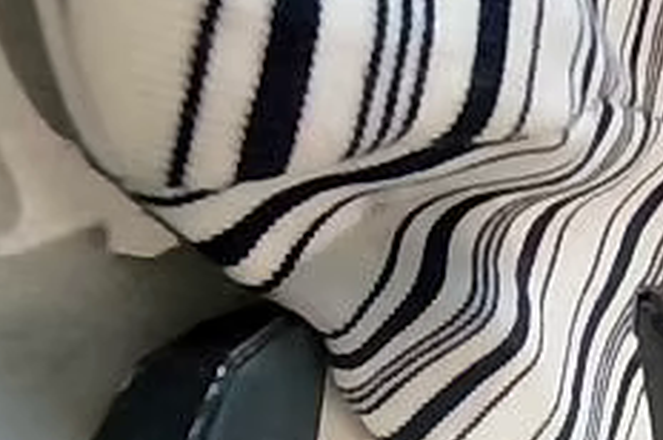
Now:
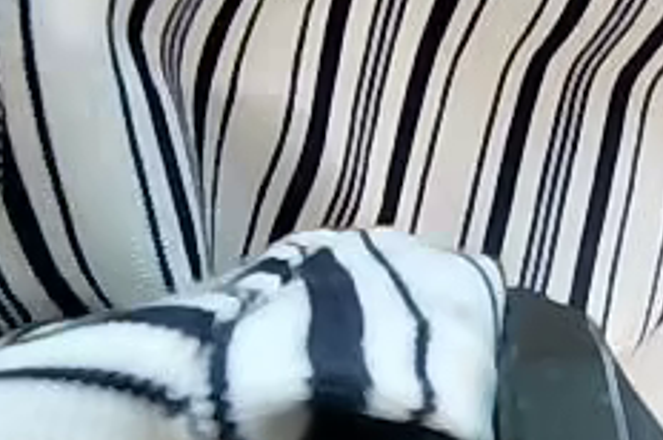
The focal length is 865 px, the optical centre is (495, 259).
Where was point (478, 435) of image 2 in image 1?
moved
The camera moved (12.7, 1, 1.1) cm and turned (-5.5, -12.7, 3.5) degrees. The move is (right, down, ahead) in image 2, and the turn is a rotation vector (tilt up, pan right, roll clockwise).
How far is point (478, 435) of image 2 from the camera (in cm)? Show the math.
In image 1: it moved, so can't triangulate
Depth ≈ 6.8 cm
